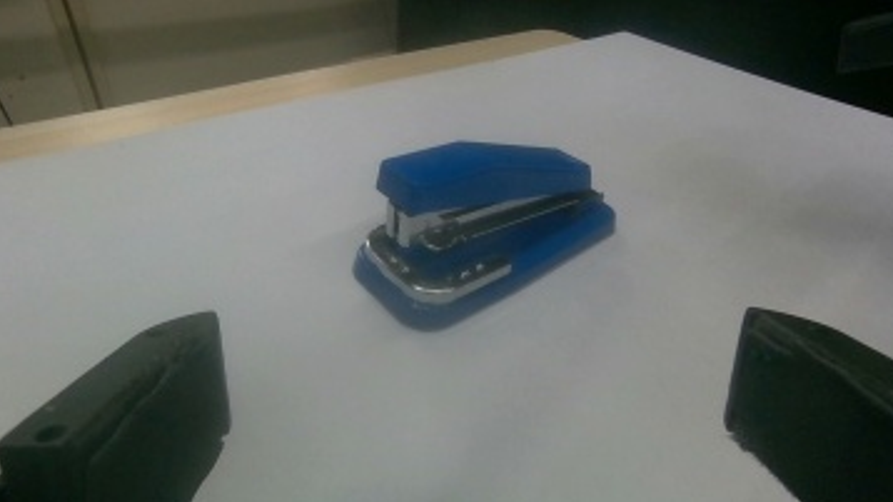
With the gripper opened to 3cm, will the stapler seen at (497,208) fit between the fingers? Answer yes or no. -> No
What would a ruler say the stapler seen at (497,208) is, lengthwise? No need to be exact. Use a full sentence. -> Judging from the image, the stapler seen at (497,208) is about 12cm long.
